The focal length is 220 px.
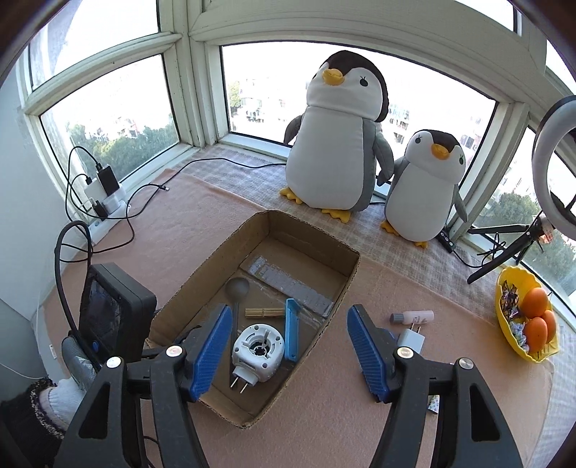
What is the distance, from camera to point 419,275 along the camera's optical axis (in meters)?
0.35

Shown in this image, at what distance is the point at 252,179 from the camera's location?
494 millimetres

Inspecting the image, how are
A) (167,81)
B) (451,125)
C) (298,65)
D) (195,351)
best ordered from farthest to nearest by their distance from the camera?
(167,81) → (298,65) → (451,125) → (195,351)

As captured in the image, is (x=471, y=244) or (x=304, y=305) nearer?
(x=304, y=305)

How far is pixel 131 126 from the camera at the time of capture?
1.350 ft

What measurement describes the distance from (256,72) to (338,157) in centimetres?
34.1

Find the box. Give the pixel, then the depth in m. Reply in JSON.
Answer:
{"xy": [212, 266], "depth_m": 0.295}

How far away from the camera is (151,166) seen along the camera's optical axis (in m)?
0.51

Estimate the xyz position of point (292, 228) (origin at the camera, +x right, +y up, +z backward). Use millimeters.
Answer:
(5, 34, -343)

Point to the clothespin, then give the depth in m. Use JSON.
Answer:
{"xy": [265, 312], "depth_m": 0.294}

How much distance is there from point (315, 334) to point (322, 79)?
37.5 cm

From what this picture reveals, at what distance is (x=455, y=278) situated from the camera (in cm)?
34.1

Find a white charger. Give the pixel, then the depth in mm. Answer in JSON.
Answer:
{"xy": [412, 340], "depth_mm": 256}

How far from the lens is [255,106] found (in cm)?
50.3

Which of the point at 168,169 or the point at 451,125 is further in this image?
the point at 168,169

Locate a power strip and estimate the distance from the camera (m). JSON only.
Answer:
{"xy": [113, 221], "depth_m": 0.396}

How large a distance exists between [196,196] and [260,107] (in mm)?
293

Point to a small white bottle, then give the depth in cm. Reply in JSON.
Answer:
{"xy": [414, 318], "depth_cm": 28.0}

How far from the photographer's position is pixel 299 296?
315mm

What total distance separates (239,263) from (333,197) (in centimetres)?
20.3

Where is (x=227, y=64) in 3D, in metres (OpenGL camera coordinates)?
(-0.165, 0.497, -0.425)

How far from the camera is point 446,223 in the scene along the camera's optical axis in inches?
15.83
